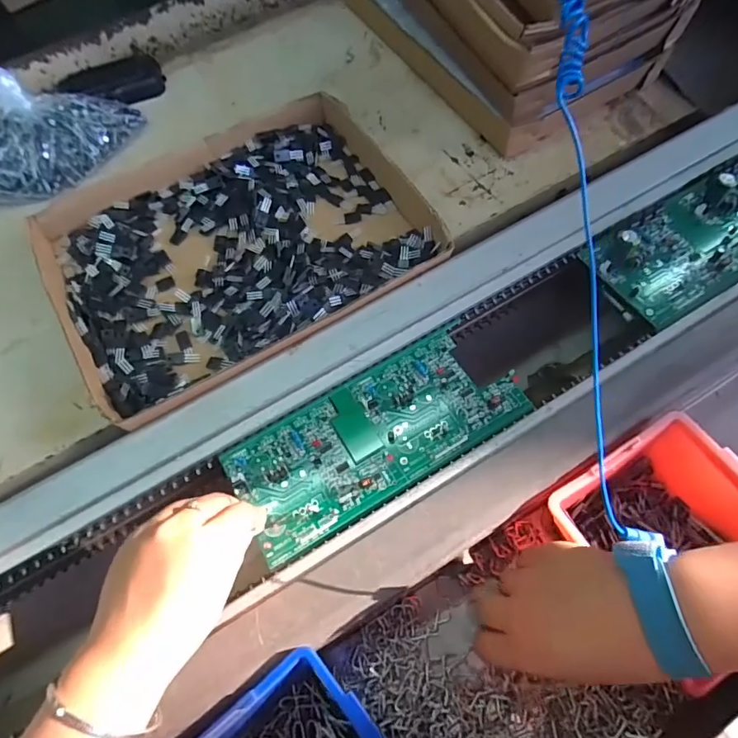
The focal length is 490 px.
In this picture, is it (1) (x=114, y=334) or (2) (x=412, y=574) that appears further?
(1) (x=114, y=334)

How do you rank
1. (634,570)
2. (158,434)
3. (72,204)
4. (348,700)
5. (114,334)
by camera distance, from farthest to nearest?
(72,204)
(114,334)
(158,434)
(348,700)
(634,570)

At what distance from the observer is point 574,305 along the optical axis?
0.524m

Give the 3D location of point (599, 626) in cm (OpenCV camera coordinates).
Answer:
(11.7, 13.0, 24.8)

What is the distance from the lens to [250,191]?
0.458 m

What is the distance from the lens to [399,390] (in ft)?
1.243

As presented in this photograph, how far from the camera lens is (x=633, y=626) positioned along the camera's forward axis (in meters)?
0.241

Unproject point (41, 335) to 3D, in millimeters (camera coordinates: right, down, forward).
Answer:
(-295, -30, 442)

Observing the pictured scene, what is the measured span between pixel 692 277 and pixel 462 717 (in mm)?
372

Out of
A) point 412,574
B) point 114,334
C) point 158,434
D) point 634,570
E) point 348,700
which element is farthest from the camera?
point 114,334

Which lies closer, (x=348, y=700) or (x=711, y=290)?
(x=348, y=700)

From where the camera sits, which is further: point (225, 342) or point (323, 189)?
point (323, 189)

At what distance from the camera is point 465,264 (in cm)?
41.5

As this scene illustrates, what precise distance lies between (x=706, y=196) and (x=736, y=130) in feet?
0.288

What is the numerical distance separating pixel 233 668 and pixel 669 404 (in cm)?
33.6

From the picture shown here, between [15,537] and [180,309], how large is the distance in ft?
0.664

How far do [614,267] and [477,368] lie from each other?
0.652ft

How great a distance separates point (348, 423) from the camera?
1.216ft

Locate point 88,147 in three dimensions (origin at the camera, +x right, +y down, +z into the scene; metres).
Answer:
(-0.276, -0.218, 0.483)

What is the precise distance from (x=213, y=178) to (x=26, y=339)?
0.223m

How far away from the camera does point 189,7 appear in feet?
1.814

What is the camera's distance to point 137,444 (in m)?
0.363

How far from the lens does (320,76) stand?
55.8 cm
